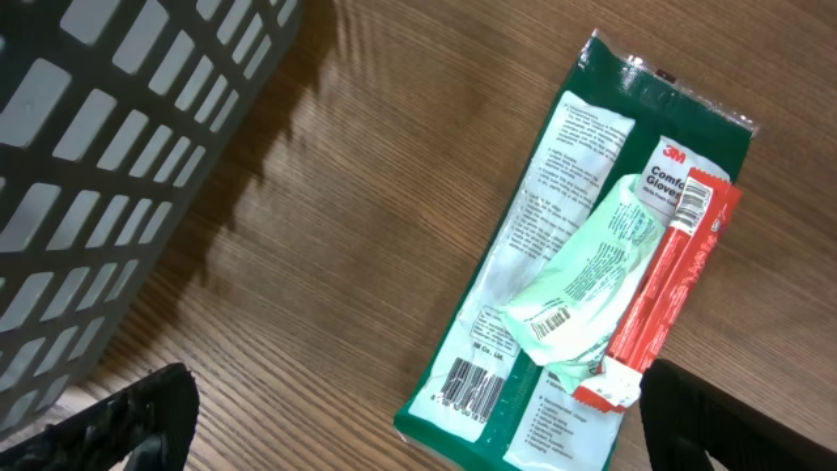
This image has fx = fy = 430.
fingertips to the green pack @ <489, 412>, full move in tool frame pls right: 1.8 inches / down: 5.8 inches / forward: 4.8 inches
